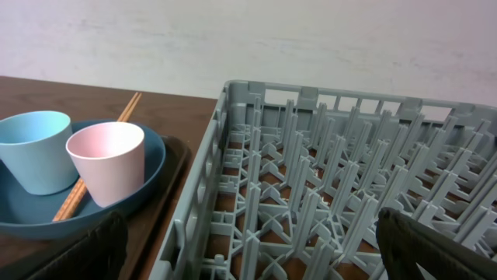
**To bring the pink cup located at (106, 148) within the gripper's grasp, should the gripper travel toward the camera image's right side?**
no

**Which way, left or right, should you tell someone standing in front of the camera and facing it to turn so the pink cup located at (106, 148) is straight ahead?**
right

